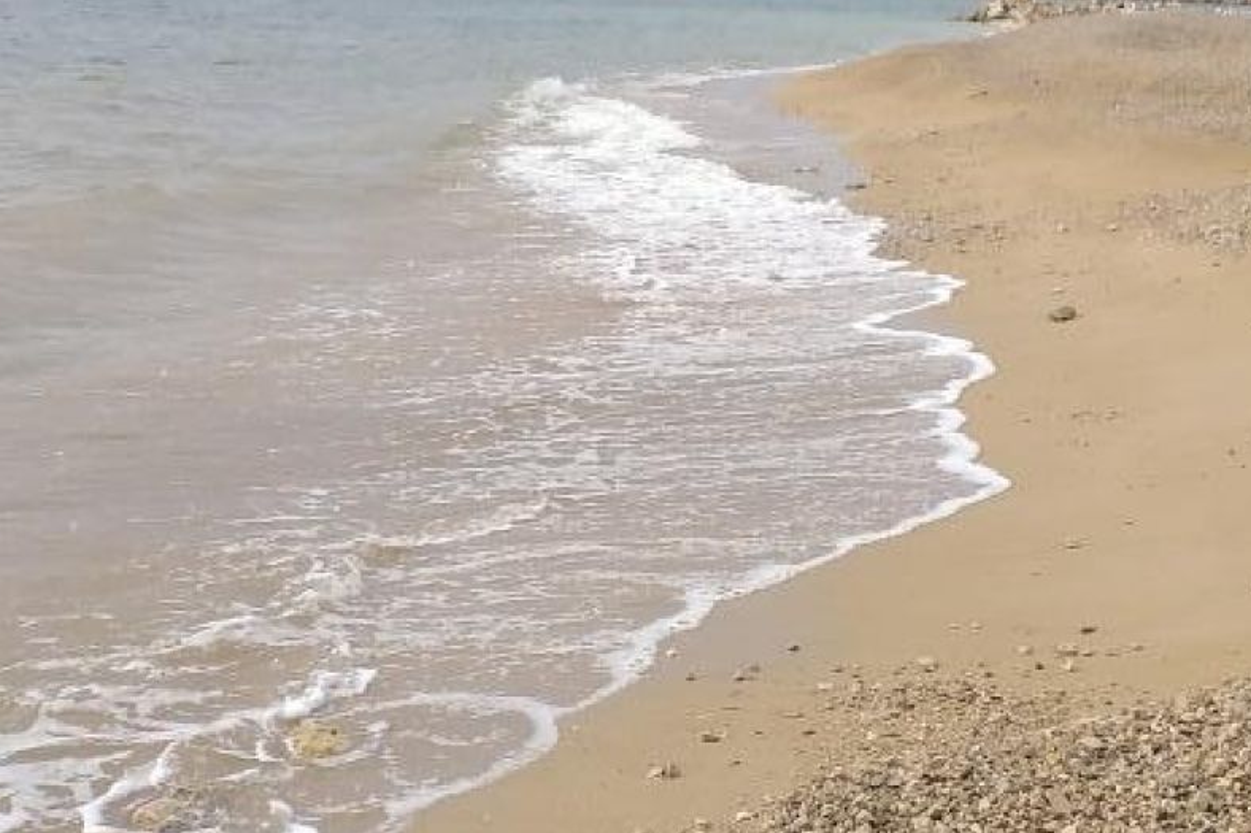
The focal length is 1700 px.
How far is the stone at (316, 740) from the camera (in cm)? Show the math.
Opposite edges: (284, 740), (348, 740)
Actual size ≈ 18.2 cm
Size in the image = 348 − 284 = 64 px
Distance = focal length × actual size / size in the image = 1700 × 18.2 / 64 = 483.4 cm
